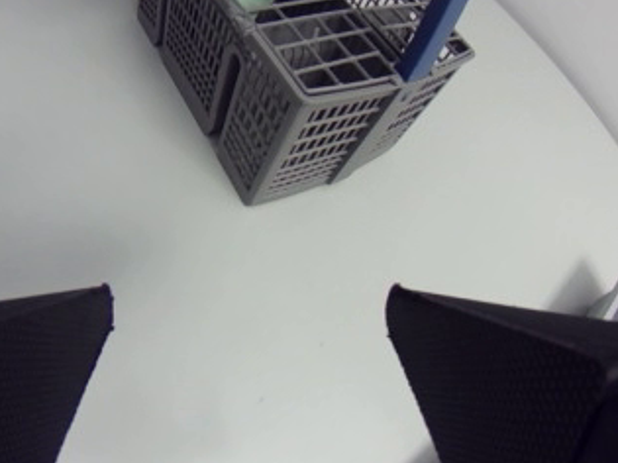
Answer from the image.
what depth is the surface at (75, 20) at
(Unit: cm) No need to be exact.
~31 centimetres

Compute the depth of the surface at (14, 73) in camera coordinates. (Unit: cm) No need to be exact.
~28 centimetres

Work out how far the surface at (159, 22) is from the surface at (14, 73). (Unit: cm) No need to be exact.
~12 centimetres

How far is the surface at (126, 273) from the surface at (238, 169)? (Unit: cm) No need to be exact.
~10 centimetres

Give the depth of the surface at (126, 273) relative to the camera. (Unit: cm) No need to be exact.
~25 centimetres

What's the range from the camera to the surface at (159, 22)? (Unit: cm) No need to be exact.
~29 centimetres

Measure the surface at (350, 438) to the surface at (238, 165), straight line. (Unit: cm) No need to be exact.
~19 centimetres

